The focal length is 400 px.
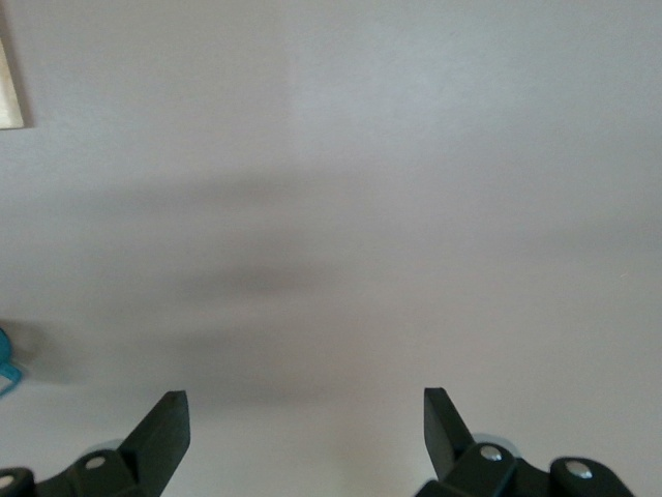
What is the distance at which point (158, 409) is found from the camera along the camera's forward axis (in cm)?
13.4

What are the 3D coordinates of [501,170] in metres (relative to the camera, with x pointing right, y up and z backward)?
(0.179, 0.085, -0.426)

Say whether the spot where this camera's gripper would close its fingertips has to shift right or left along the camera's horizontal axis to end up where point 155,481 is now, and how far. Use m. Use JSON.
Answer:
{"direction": "left", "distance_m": 0.044}

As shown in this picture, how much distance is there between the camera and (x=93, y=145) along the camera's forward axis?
417mm

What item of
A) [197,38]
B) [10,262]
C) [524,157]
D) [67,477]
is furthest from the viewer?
[10,262]

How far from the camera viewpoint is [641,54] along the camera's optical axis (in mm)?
393

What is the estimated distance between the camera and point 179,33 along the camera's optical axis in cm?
38.7

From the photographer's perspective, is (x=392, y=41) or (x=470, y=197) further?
(x=470, y=197)

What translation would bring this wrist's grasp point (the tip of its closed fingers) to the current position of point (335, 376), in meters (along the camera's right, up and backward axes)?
(0.013, -0.097, -0.334)

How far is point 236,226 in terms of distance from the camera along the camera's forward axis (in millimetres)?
443

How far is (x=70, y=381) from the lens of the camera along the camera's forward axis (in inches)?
19.62

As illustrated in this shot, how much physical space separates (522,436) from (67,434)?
1.969 ft

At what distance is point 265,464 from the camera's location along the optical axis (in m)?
0.537

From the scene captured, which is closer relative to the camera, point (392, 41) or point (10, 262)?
point (392, 41)

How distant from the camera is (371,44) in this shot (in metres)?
0.390

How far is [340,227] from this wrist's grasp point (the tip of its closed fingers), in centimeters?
29.3

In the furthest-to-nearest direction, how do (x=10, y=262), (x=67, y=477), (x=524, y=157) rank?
1. (x=10, y=262)
2. (x=524, y=157)
3. (x=67, y=477)

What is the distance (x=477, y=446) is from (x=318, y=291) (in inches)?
14.22

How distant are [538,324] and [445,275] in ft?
0.438

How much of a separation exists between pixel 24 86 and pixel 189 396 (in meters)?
0.388

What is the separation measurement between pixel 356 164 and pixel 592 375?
0.398 m

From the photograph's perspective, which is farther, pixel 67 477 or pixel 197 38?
pixel 197 38

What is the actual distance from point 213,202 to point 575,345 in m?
0.462

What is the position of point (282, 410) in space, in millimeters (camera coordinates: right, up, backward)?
(-65, -206, -512)

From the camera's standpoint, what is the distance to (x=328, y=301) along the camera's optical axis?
0.469 m

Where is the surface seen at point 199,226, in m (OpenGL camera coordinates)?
(-0.149, 0.026, -0.443)

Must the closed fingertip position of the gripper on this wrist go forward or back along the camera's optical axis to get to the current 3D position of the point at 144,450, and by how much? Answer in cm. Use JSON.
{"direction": "back", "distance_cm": 4.9}
